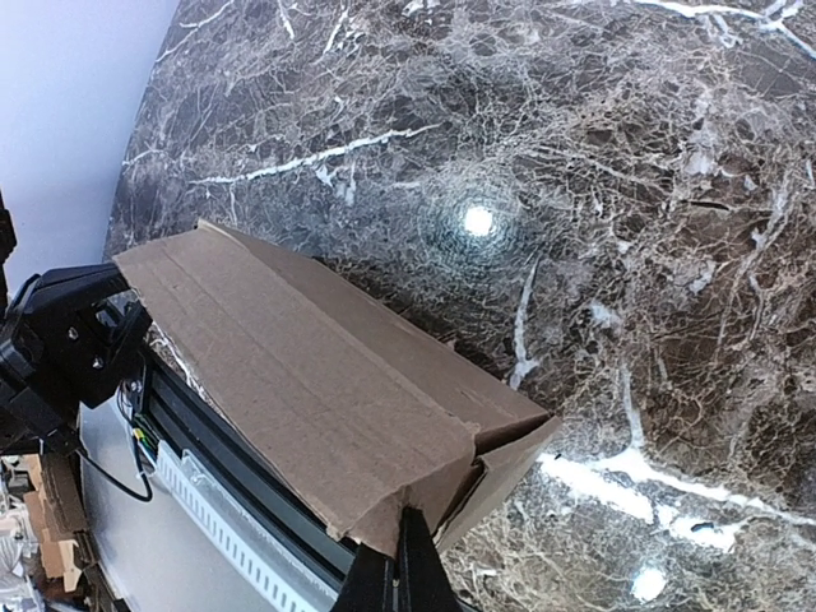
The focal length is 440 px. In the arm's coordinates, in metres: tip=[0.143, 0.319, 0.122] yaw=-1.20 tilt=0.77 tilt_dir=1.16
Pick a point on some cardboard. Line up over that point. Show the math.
Cardboard: pixel (370, 417)
Where the gripper would land: (440, 502)
Offset right in the image ~ -0.013 m
Offset up in the image ~ 0.025 m
Image right, in the arm's axes = (cos(yaw), sin(yaw)) = (cos(-1.20), sin(-1.20)) = (0.362, -0.932)
Image up, in the arm's axes = (-sin(yaw), cos(yaw)) = (0.932, 0.362)
Move = offset right * image right + offset up * image up = -0.013 * (0.362, -0.932) + 0.025 * (0.932, 0.362) = (0.019, 0.021) m
New position = tip + move = (0.143, 0.319) + (0.019, 0.021) = (0.162, 0.340) m
Distance to move = sqrt(0.019**2 + 0.021**2) = 0.028 m
Lined up before moving (within 0.02 m)? 0.028 >= 0.02, so no
